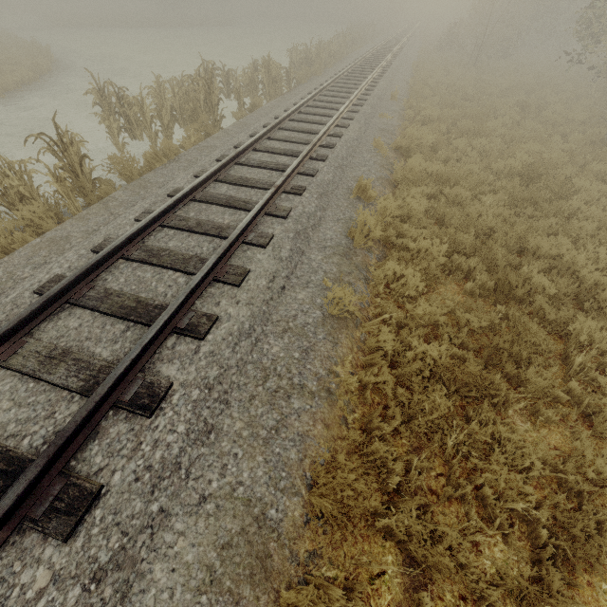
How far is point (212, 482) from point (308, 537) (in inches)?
37.7

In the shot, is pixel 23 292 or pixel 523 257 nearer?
pixel 23 292

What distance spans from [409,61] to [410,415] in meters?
27.4

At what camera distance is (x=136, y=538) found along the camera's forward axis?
7.75 ft

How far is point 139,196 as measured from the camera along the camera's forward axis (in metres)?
6.36

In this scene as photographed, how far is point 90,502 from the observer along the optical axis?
2.41m

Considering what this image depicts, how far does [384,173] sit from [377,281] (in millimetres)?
4214

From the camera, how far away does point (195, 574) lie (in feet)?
7.49

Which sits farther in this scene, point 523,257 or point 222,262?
point 523,257

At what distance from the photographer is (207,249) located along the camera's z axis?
489 cm

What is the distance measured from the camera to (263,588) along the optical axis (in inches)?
89.6

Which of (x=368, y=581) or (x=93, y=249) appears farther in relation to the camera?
(x=93, y=249)

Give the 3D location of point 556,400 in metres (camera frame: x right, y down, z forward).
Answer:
(3.27, 1.26, 3.93)

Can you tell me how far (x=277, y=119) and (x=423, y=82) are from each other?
10.9 metres

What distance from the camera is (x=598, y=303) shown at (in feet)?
16.2

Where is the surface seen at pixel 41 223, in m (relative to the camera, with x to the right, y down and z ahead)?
(-4.89, -1.49, 5.66)

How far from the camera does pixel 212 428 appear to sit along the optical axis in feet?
9.98

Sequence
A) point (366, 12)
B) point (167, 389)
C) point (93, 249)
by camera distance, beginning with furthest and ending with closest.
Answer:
point (366, 12), point (93, 249), point (167, 389)

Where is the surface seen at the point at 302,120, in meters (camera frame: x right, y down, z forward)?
(-0.05, -5.97, 9.93)

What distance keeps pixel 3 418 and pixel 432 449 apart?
4359mm

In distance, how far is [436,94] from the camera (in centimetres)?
1505

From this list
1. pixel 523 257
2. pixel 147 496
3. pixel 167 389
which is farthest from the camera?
pixel 523 257
